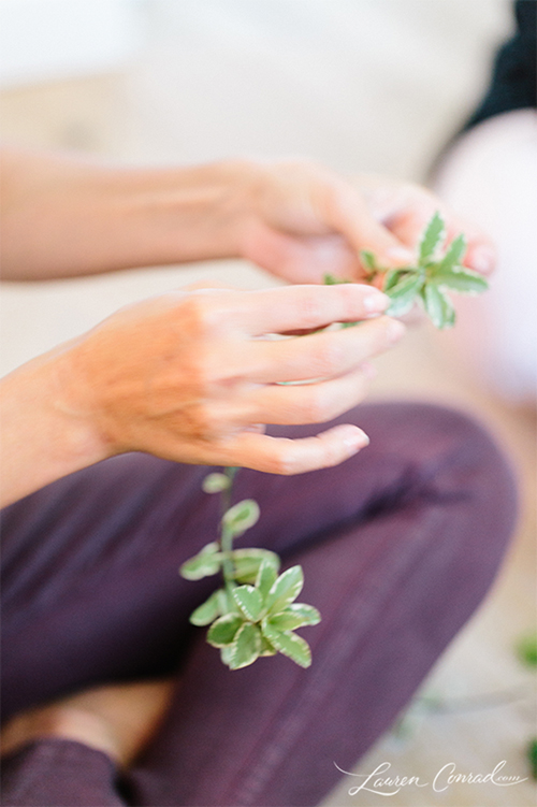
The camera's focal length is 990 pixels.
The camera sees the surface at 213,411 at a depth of 44.2 cm.
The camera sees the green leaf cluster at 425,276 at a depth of 51.0 cm.
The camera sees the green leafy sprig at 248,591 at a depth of 44.5 cm.
